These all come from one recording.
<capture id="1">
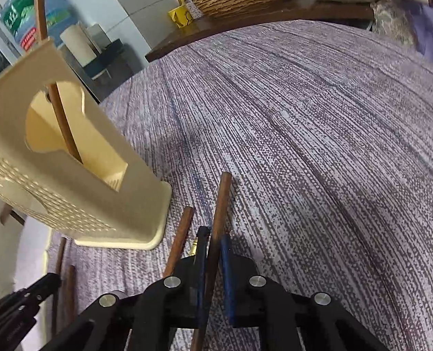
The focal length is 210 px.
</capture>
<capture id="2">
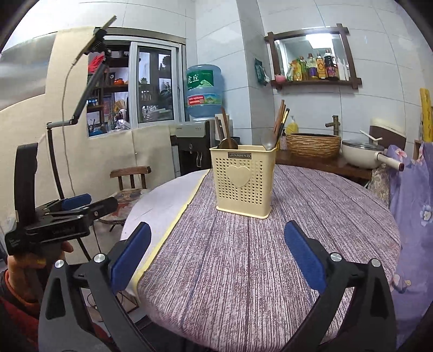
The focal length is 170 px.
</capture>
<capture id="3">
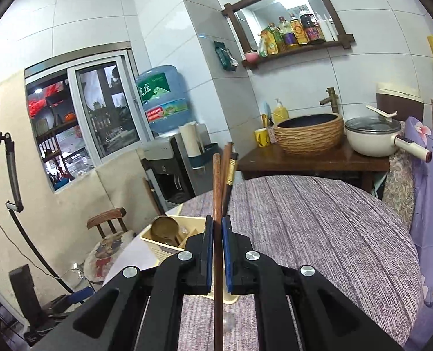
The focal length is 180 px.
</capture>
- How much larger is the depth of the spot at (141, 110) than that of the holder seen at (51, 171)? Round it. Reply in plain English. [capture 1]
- How much farther the spot at (141, 110) is than the holder seen at (51, 171) from the camera: 24 centimeters.
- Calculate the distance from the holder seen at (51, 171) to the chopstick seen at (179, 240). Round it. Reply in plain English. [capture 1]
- In the real scene, the holder seen at (51, 171) and the chopstick seen at (179, 240) are separated by 10 centimeters, point to point.
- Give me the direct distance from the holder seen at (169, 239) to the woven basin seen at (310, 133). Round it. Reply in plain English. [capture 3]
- The distance from the holder seen at (169, 239) to the woven basin seen at (310, 133) is 67 centimeters.
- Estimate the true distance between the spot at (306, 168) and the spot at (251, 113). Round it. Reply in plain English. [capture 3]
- A string stretched from the spot at (306, 168) to the spot at (251, 113) would measure 59 centimeters.
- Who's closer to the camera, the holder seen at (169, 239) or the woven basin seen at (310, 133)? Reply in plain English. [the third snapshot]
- In the depth comparison of the holder seen at (169, 239) and the woven basin seen at (310, 133), the closer one is the holder.
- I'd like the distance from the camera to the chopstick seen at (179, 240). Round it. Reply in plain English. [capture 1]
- The depth of the chopstick seen at (179, 240) is 14 centimeters.
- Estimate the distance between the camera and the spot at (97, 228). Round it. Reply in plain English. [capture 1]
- The depth of the spot at (97, 228) is 14 centimeters.
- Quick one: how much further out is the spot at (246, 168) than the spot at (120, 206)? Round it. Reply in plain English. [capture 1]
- The depth offset of the spot at (246, 168) relative to the spot at (120, 206) is 4 centimeters.
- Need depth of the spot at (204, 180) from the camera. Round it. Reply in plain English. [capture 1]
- The spot at (204, 180) has a depth from the camera of 17 centimeters.
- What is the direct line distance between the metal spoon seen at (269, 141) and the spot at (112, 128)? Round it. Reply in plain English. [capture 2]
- In the real scene, the metal spoon seen at (269, 141) and the spot at (112, 128) are separated by 112 centimeters, point to point.
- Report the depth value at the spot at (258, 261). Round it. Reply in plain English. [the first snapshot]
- The depth of the spot at (258, 261) is 12 centimeters.
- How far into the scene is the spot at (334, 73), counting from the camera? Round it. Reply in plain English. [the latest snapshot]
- The depth of the spot at (334, 73) is 75 centimeters.
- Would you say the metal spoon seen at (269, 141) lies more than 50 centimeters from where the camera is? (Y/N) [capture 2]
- N
